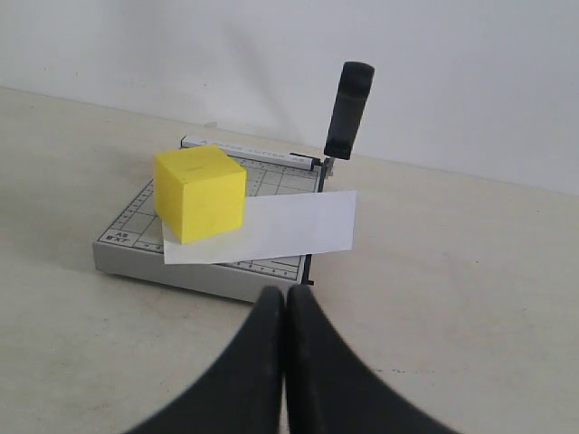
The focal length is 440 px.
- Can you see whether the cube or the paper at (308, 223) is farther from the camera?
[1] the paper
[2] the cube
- [1]
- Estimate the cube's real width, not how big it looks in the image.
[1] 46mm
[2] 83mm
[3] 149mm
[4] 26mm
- [2]
